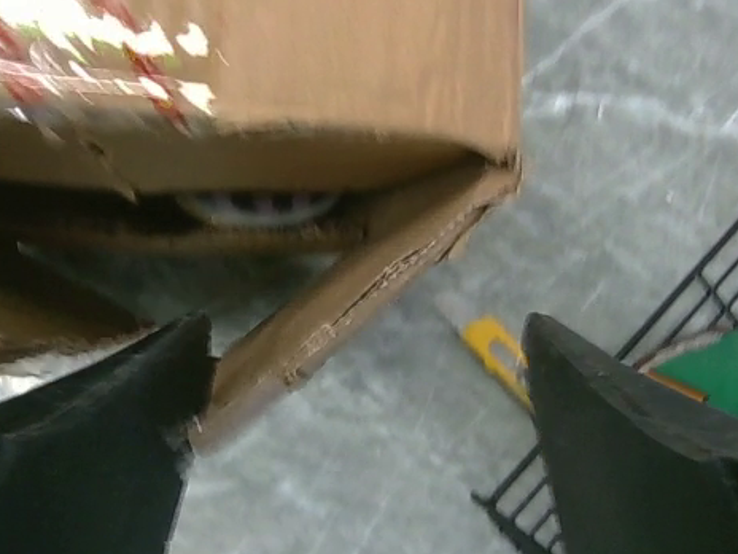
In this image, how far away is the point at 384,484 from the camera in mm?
376

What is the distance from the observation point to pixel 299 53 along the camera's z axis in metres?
0.115

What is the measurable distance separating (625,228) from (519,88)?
1.060 feet

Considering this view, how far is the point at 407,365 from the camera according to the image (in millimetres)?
383

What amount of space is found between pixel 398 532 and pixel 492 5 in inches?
12.84

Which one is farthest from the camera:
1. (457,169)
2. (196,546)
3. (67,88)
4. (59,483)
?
(196,546)

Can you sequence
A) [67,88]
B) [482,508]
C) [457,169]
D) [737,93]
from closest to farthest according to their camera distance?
[67,88], [457,169], [482,508], [737,93]

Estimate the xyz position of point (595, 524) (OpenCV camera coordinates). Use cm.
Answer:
(3.5, 3.8, 9.6)

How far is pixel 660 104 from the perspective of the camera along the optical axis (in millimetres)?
429

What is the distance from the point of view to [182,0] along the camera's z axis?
0.363ft

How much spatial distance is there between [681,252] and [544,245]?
0.340ft

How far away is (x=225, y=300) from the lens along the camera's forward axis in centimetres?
36.5

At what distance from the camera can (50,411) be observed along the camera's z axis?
0.293 feet

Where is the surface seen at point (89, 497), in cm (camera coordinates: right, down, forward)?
(-4.0, 3.1, 9.0)

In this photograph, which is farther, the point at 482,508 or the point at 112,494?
the point at 482,508

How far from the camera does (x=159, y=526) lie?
0.385 ft

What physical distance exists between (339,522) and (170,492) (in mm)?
269

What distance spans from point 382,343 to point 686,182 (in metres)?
0.245

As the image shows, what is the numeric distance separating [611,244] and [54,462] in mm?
393

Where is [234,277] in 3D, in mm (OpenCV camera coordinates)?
(-78, 0, 366)

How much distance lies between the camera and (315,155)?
0.136 metres

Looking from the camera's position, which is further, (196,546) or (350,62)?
(196,546)
